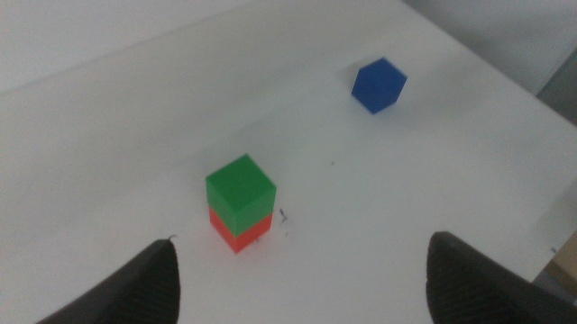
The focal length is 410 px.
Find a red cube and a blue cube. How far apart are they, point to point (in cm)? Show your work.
Red cube: at (240, 231), depth ≈ 42.7 cm
Blue cube: at (379, 85), depth ≈ 57.2 cm
Offset across the image ≈ 25.3 cm
Depth offset = 57.2 − 42.7 = 14.5 cm
Distance = √(offset across the image² + depth offset²) = √(25.3² + 14.5²) = 29.2 cm
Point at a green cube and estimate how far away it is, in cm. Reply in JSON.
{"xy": [240, 187], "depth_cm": 40.2}
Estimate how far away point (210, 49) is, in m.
0.676
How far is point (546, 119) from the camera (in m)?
0.659
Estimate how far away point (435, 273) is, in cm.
11.2
